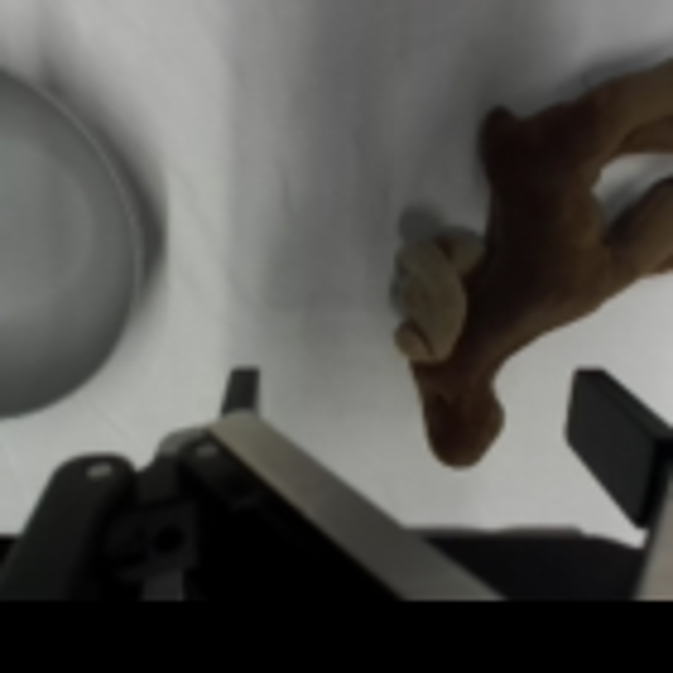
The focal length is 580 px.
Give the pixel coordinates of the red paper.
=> I can't tell, because I don't see any red paper.
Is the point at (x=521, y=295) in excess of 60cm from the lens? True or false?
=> False.
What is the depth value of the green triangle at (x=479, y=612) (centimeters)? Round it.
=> I can't tell, because I don't see any green triangle.
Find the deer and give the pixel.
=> (x=564, y=228)
